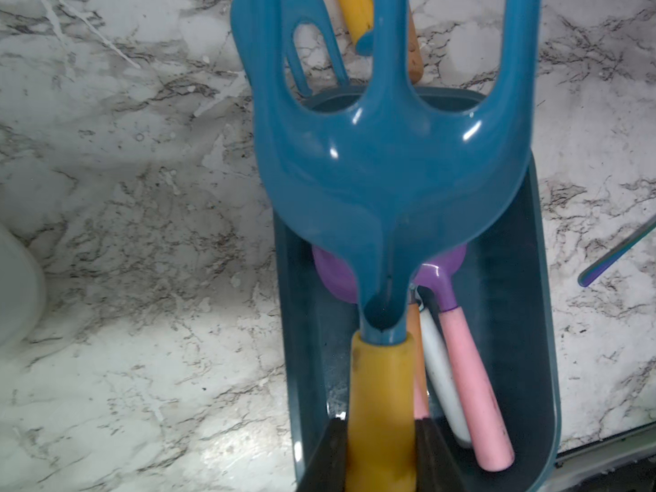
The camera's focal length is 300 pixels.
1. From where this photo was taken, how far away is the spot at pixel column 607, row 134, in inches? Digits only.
9.9
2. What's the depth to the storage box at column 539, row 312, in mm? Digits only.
170
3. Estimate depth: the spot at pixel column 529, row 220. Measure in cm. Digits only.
17.4
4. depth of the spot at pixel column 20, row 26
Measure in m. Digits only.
0.234
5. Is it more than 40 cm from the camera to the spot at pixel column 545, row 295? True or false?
False
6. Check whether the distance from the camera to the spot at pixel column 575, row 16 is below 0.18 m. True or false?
False
